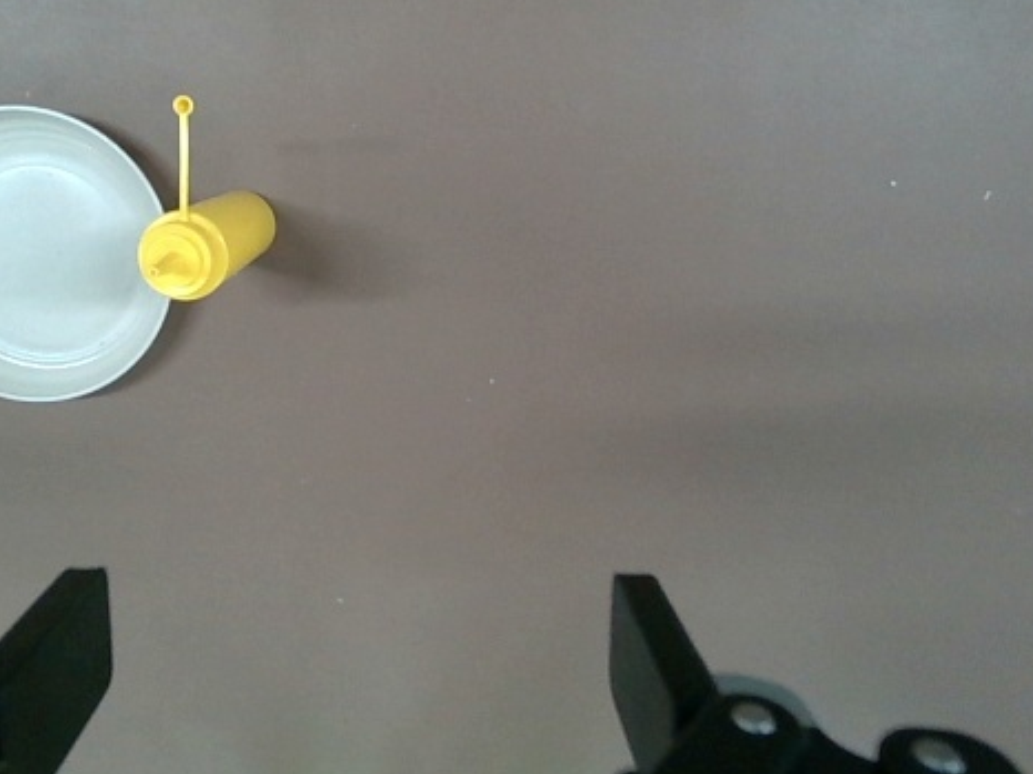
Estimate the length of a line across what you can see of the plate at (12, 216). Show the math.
Actual size ~ 19.8 cm
Edge pixels: (23, 107), (23, 400)
Size in pixels = 400 - 107 = 293 px
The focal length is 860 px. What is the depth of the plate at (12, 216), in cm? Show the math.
Distance = focal length * actual size / size in pixels = 860 * 19.8 / 293 = 58.1 cm
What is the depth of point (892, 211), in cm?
57.7
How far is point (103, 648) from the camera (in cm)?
15.1
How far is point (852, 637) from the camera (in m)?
0.636
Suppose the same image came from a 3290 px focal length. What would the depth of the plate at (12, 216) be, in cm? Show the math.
Distance = focal length * actual size / size in pixels = 3290 * 19.8 / 293 = 222.3 cm
